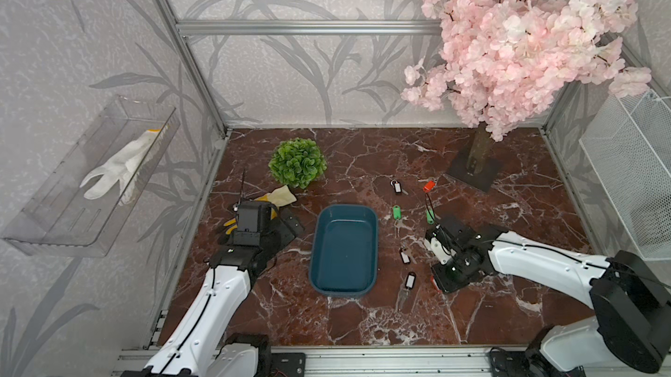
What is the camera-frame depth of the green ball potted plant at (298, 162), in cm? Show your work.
Actual size ≈ 15.1 cm
Opposite edges: (279, 143), (316, 181)
Size in pixels = √((316 - 279)² + (181 - 143)²) = 53 px
Focal length ≈ 340 px
Depth = focal length × actual size / size in pixels = 340 × 15.1 / 53 = 96.9 cm
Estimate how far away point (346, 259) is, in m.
0.919
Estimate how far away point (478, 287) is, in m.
0.872
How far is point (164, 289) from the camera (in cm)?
91.7
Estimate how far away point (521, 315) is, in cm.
83.0
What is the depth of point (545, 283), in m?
0.540
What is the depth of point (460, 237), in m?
0.699
